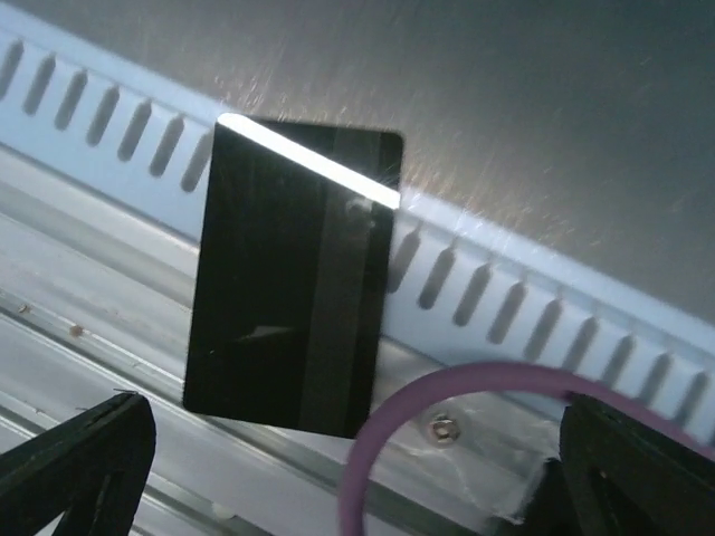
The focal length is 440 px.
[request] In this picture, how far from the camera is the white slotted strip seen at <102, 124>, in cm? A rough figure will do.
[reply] 13 centimeters or so.
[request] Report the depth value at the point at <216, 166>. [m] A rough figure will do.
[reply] It's roughly 0.12 meters from the lens.
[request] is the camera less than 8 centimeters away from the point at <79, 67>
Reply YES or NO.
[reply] NO
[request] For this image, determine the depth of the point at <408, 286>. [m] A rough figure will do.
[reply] Looks like 0.12 meters.
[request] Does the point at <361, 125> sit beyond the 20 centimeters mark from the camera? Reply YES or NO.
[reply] NO
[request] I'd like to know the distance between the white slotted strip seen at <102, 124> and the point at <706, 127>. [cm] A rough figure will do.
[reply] I'd say 17 centimeters.
